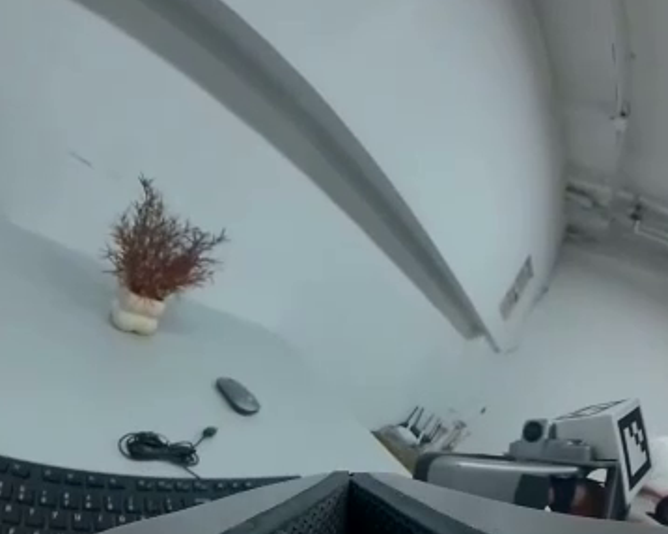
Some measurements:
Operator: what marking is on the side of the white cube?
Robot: a black and white square marker
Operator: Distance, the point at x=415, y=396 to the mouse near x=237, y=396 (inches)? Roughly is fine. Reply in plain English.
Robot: Around 78 inches, point to point.
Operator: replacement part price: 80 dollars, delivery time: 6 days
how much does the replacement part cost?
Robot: the replacement part costs 80 dollars.
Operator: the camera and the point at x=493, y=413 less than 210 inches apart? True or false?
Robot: True
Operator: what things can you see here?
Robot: plant, mouse, coiled cable, keyboard, white cube
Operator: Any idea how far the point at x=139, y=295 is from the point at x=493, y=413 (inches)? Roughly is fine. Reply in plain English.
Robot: About 121 inches apart.
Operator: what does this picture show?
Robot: it's a tilted view of a pale desk against a wall, with a keyboard, a mouse, a coiled cable and a reddish plant in a white pot.
